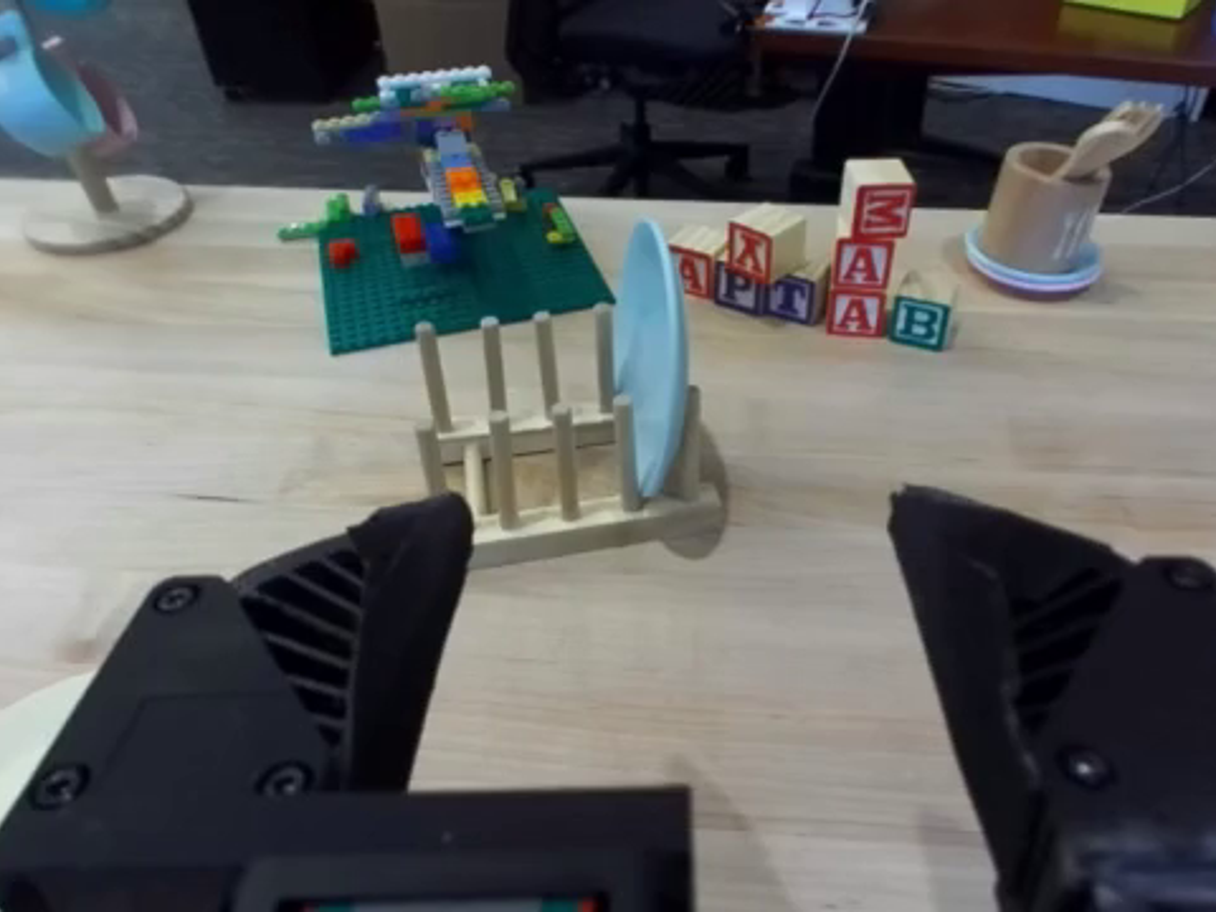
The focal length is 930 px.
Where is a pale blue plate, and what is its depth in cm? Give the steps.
Location: (649, 315)
Edges: (651, 221), (651, 495)
Span in the image = 495 - 221 = 274 px
Actual span ~ 10.5 cm
Depth = focal length * actual span / span in the image = 930 * 10.5 / 274 = 35.6 cm
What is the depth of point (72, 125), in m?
0.532
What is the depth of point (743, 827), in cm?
29.6
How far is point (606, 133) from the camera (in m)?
2.813
